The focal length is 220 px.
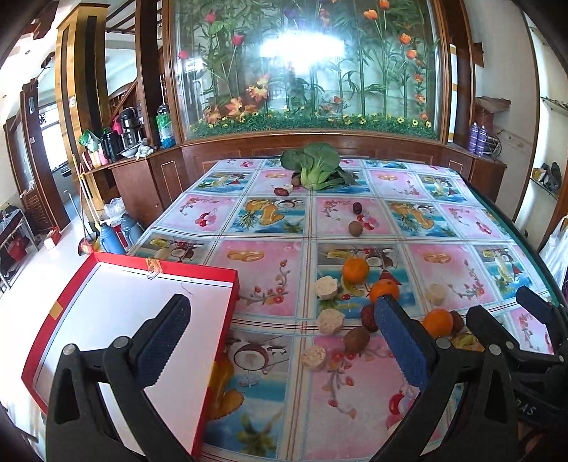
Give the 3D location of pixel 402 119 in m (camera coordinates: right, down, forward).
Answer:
(0.766, -0.729, 1.090)

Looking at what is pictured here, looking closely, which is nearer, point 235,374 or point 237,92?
point 235,374

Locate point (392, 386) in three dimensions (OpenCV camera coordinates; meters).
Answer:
(0.098, 0.135, 0.140)

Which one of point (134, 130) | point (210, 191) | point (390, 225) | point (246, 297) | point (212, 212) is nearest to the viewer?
point (246, 297)

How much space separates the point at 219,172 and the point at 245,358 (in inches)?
19.67

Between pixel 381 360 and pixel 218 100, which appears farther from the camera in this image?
pixel 218 100

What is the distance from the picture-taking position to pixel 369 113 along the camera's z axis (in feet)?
3.662

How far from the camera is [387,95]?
3.410 ft

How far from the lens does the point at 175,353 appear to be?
17.4cm

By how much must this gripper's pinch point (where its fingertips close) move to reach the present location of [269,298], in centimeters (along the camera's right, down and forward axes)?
(-1.3, 3.8, 10.8)

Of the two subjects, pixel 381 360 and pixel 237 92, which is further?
pixel 237 92

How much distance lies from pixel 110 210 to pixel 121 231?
0.261 m

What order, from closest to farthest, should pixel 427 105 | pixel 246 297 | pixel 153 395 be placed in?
pixel 153 395, pixel 246 297, pixel 427 105

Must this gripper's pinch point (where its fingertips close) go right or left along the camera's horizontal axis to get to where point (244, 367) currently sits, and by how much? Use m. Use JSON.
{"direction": "left", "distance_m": 0.034}

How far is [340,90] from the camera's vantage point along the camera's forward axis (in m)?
1.064

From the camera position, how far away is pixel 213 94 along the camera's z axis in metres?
1.115

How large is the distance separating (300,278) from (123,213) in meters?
1.720

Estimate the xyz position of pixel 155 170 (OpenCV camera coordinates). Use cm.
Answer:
(-82.9, -41.9, 122.0)

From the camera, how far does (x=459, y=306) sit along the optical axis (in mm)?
191

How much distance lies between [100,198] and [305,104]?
183.9 cm

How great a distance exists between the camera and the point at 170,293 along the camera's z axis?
9.34 inches

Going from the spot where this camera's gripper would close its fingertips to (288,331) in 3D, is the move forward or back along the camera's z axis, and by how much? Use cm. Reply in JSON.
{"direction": "forward", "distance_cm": 7.3}

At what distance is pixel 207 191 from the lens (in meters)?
0.475

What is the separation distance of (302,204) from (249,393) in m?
0.326

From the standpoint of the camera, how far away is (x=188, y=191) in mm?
471

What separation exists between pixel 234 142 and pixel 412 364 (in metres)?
1.342

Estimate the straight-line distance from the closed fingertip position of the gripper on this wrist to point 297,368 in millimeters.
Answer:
95
